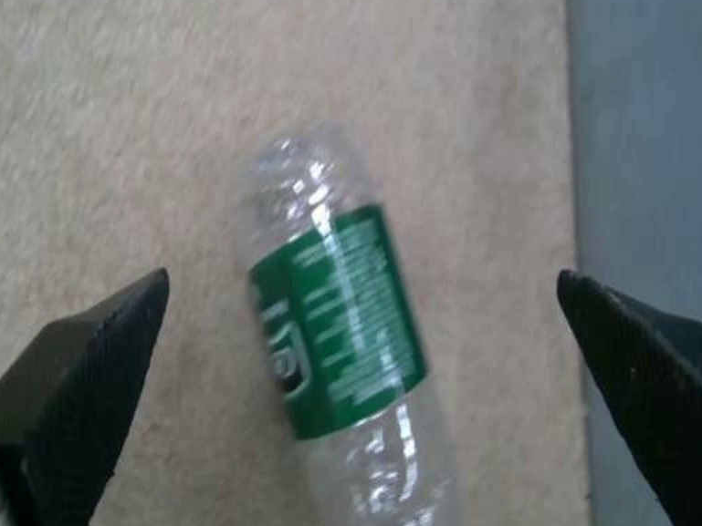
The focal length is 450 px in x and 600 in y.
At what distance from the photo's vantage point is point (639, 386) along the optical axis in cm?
9.6

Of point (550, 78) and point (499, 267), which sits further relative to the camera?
point (550, 78)

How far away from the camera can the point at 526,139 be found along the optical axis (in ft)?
1.229

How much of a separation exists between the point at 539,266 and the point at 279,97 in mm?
224

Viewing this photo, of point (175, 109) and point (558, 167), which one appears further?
point (558, 167)

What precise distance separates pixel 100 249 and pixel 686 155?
1.111ft

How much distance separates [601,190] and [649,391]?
0.313 meters

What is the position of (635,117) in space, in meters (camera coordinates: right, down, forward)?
(0.210, -0.081, 0.343)

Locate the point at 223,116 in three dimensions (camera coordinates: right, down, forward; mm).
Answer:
(-61, -52, 208)

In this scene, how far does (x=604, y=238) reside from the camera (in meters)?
0.356

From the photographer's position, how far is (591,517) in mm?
315

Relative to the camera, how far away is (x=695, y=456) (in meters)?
0.083

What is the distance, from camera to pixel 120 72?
0.183 m

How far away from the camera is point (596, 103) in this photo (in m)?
0.386

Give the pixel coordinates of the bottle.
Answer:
(338, 346)

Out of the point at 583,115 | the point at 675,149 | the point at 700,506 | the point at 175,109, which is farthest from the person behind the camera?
the point at 583,115

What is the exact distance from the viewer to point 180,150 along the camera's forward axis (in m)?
0.192

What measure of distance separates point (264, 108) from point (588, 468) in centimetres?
29.0
